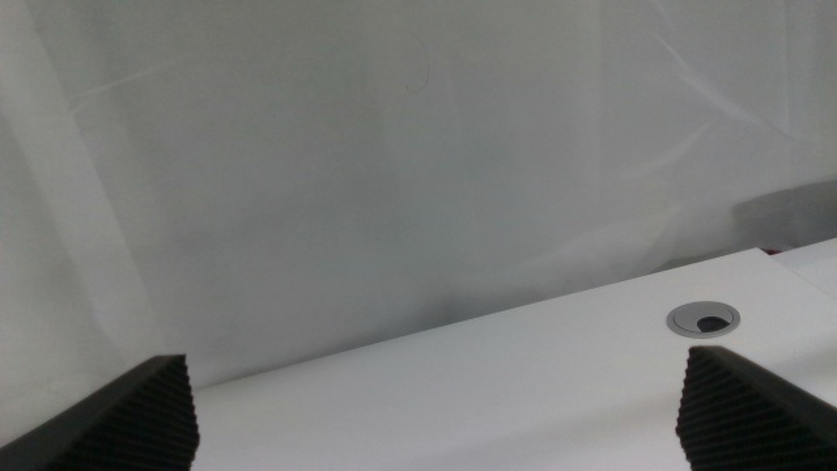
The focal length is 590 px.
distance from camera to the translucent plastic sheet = 566 millimetres
